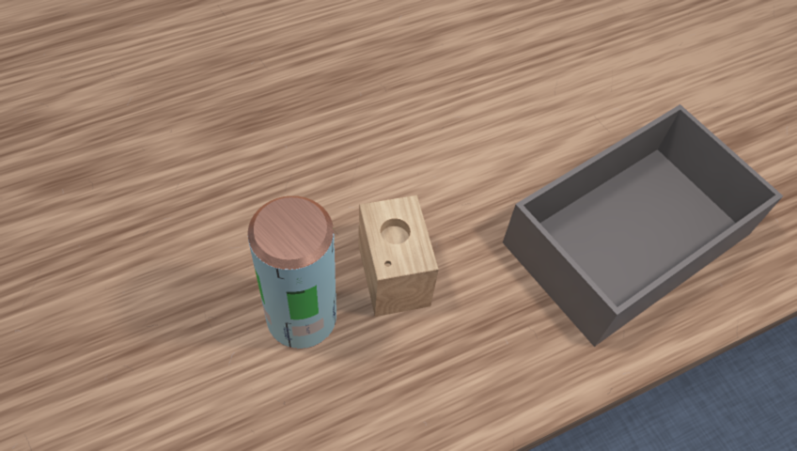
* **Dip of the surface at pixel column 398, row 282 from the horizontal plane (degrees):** 90
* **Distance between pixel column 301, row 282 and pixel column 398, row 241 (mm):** 110
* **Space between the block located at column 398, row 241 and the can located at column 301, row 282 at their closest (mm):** 29
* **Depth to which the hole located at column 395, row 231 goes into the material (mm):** 11
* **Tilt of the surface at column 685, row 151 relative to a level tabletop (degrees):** 90
